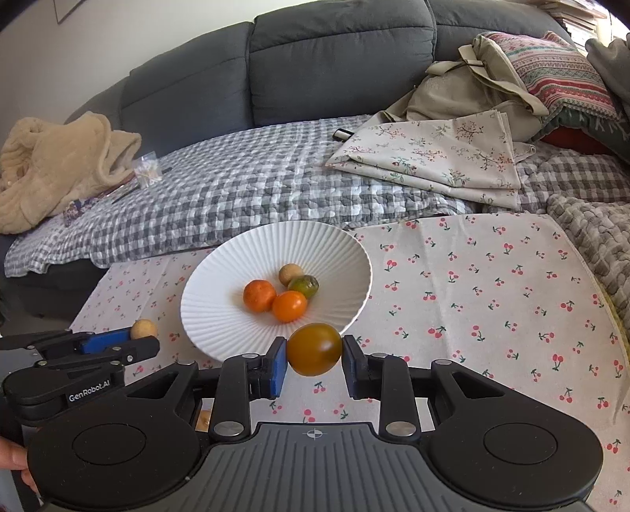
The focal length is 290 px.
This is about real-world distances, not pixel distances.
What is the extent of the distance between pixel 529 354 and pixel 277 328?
26.0 centimetres

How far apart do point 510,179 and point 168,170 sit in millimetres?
809

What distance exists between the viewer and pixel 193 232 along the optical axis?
0.468 meters

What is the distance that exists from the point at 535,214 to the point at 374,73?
60.0 centimetres

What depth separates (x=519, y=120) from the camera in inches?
15.48

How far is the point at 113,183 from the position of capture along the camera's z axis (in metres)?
0.821

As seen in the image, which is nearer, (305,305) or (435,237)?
(305,305)

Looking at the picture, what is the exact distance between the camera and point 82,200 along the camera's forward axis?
0.795m

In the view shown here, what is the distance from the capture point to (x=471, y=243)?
0.336 metres

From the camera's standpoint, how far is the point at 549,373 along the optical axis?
0.195 metres

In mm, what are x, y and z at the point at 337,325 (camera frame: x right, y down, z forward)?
(19, 48, 263)

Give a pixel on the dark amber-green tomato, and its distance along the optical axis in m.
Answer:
(314, 349), 0.130 m

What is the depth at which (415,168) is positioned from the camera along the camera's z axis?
40.1 cm

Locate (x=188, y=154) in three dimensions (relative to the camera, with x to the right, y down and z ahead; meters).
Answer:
(-0.387, -0.358, 0.786)

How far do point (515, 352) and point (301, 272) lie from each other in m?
0.251

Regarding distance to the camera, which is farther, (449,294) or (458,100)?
(458,100)

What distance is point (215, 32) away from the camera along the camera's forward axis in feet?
2.515

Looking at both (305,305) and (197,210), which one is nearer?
(305,305)
